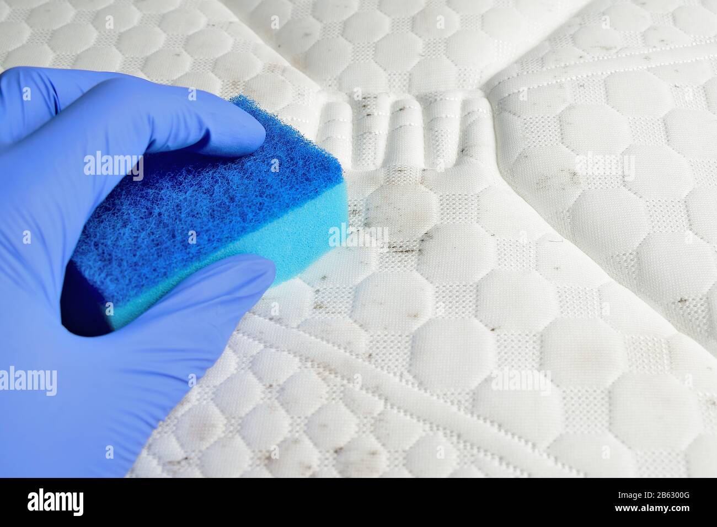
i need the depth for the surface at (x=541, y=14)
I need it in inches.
approx. 15.3 inches
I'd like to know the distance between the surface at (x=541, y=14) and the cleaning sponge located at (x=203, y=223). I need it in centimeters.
approx. 17.3 centimeters
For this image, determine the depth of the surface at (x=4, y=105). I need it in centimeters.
approx. 29.9 centimeters
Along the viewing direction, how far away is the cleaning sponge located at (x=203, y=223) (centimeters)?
approx. 29.2 centimeters
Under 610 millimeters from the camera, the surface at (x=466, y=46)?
yes
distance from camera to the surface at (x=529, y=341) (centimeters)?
approx. 28.4 centimeters
